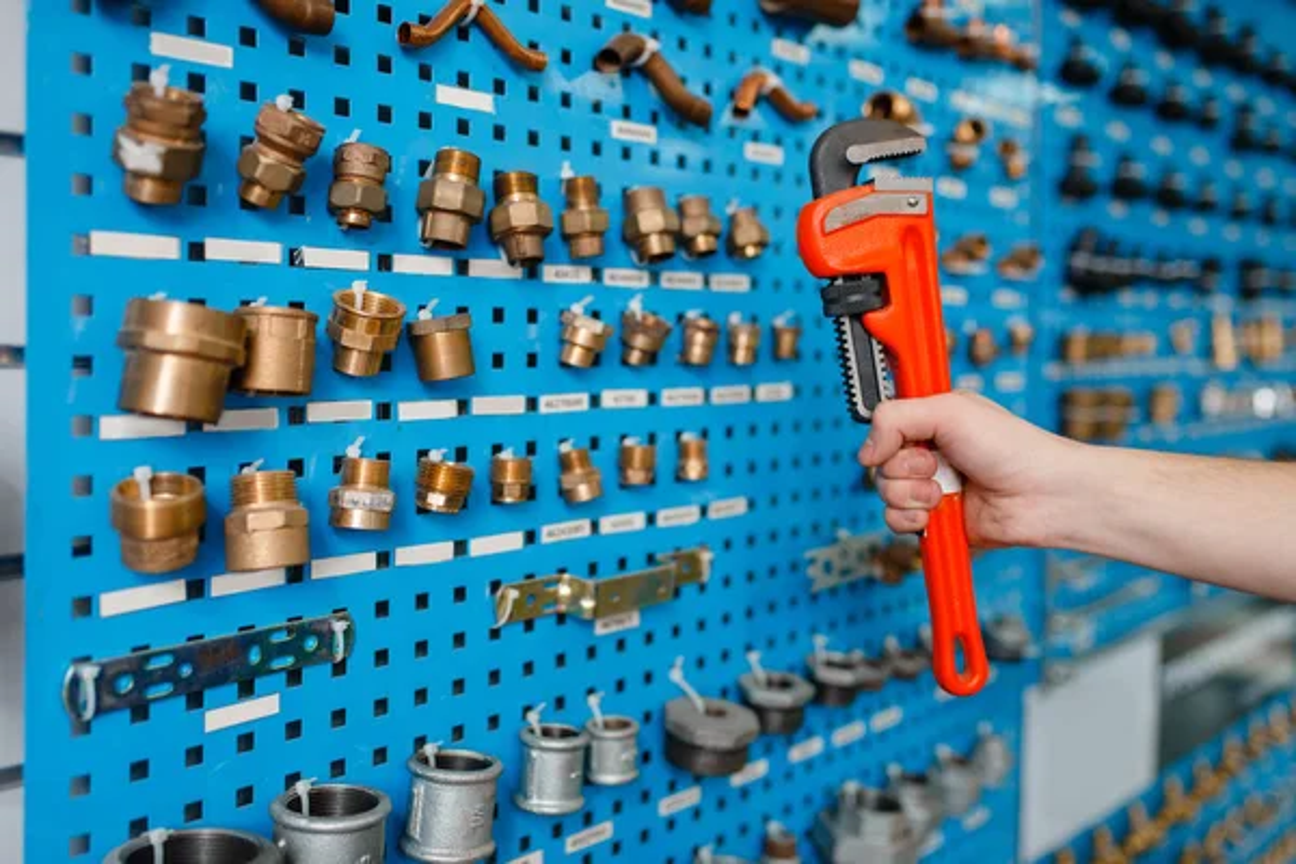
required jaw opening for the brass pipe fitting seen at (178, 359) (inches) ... 3
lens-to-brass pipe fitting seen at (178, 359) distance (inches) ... 34
